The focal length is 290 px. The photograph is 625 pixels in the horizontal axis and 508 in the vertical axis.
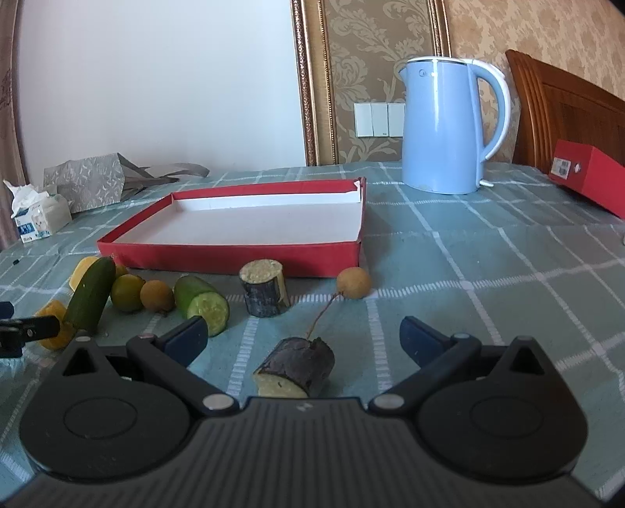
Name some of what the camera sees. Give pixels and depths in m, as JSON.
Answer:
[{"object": "red tray", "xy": [234, 254], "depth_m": 0.254}, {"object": "small brown round fruit", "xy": [354, 282], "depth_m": 0.219}, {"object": "dark-skinned stub", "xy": [297, 367], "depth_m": 0.137}, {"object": "upright stub", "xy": [264, 289], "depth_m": 0.207}]

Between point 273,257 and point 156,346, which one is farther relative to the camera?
point 273,257

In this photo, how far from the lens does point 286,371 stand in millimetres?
134

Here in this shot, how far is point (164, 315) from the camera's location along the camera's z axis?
22.8 cm

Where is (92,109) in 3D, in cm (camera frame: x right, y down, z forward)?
(-74.7, -48.9, 74.0)

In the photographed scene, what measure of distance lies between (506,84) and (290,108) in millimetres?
577

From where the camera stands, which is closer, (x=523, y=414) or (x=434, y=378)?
(x=523, y=414)

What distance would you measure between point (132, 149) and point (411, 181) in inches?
33.76

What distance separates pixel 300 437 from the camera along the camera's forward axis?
45mm

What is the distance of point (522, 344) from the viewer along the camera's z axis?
0.07 metres

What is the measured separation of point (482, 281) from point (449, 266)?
37 mm

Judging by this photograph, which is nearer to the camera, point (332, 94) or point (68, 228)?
point (68, 228)

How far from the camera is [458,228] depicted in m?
0.32

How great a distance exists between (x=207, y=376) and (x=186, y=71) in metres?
0.86

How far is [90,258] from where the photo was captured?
257 millimetres

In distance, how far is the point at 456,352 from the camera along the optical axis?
77mm

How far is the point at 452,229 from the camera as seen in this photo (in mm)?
322

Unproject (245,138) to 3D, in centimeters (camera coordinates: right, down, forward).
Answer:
(-17.1, -31.7, 79.8)
